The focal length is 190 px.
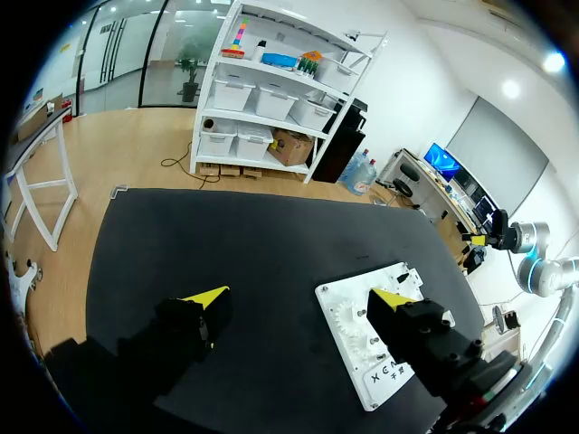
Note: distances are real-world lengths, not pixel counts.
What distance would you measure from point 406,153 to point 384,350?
2895mm

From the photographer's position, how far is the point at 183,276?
221 mm

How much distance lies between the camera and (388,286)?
371 millimetres

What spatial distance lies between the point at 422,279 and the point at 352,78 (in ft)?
4.858

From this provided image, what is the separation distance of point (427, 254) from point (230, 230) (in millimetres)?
642

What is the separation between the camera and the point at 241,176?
1.561 meters

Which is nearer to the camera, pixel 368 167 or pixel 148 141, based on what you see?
pixel 148 141

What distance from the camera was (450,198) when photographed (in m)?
1.937

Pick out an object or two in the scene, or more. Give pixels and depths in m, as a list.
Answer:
- board (347, 313): 0.266 m

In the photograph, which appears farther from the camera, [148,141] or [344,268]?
[148,141]

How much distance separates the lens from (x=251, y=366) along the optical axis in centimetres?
18.1

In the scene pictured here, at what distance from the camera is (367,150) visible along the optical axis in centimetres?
214.9

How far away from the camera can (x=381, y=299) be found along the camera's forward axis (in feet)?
0.299

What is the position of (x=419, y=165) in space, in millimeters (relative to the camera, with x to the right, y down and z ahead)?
(1744, -808, 2267)

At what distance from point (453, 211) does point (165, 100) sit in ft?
14.205

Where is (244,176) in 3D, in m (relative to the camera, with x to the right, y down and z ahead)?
(-0.465, -0.384, 1.582)

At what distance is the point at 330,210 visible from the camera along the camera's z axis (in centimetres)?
48.4
